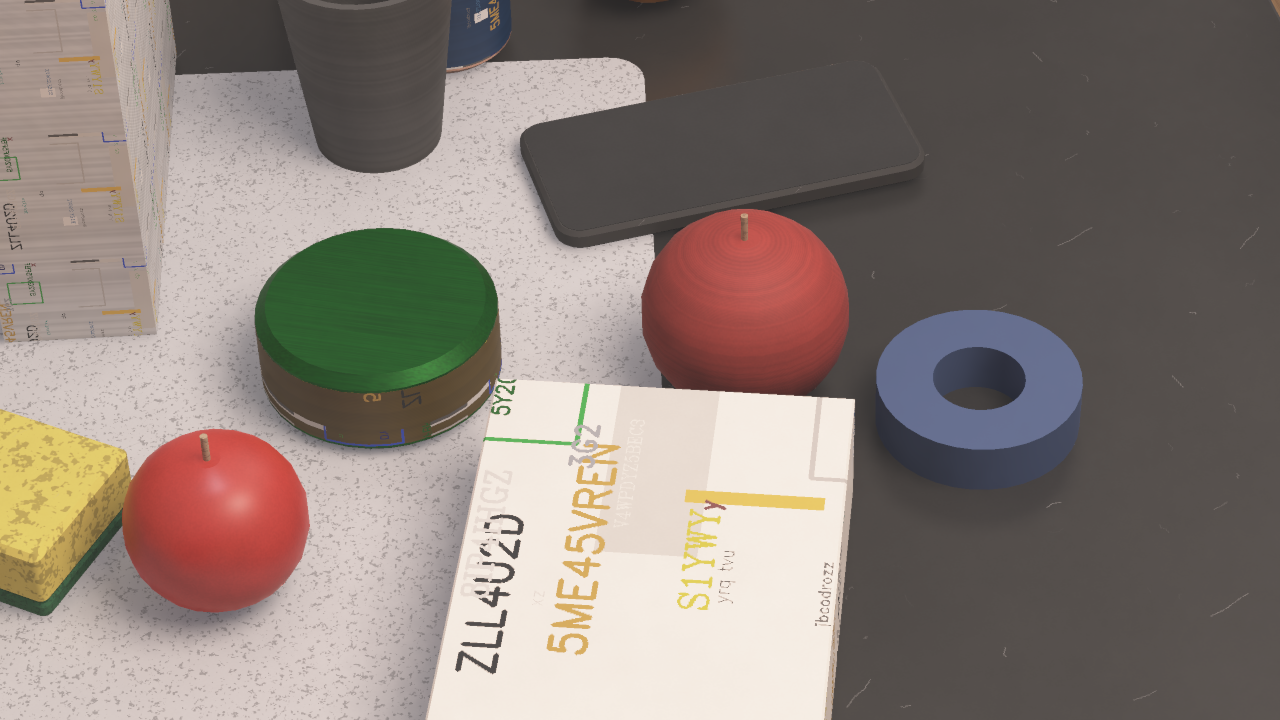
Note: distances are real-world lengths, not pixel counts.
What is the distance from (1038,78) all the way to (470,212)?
231 mm

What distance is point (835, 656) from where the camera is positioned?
3.699ft

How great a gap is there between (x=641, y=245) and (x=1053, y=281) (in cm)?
15.1

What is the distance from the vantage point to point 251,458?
1.141m

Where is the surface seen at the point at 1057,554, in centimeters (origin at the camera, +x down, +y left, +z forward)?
(6.5, -14.0, 117.7)

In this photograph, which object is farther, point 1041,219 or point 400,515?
point 1041,219

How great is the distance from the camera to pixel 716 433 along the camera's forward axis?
1158 mm

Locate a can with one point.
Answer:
[378, 338]

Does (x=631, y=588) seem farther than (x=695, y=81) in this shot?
No

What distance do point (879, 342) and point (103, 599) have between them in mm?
290

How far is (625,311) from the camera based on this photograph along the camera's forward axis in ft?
4.166

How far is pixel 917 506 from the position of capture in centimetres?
119.5

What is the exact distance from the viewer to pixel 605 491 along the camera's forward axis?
1139mm

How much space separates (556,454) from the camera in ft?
3.781

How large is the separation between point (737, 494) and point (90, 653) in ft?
0.716

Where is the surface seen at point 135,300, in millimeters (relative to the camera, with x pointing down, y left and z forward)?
(-21, 180, 1254)

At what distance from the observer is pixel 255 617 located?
45.76 inches

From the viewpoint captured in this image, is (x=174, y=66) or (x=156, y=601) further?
(x=174, y=66)
